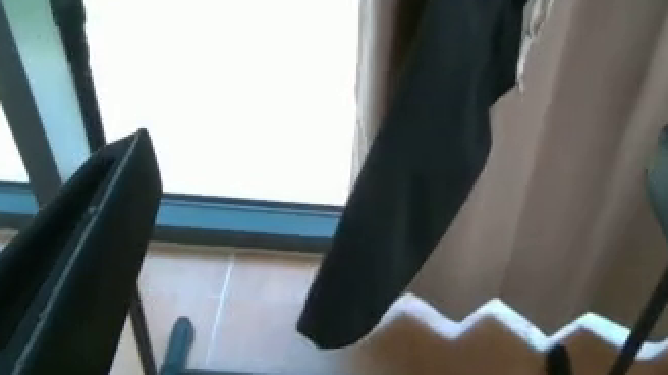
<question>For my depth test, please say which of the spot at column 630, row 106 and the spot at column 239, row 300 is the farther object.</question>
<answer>The spot at column 239, row 300.</answer>
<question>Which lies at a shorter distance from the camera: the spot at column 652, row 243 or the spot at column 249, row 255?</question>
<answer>The spot at column 652, row 243, by the look of it.</answer>
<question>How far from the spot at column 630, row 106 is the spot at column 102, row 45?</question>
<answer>Just about 0.88 m.</answer>
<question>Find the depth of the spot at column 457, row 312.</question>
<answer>About 1.27 m.</answer>
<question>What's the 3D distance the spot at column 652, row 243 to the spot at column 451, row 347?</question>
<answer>roughly 0.42 m</answer>
